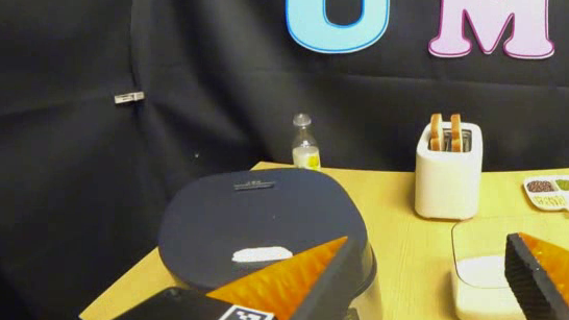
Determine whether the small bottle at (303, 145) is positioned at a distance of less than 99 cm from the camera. Yes
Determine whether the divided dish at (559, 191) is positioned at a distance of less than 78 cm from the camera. Yes
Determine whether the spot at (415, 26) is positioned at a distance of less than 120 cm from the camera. Yes
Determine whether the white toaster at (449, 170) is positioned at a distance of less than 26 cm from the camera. No
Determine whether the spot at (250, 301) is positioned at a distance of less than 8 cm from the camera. No
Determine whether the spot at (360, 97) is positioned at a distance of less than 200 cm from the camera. Yes
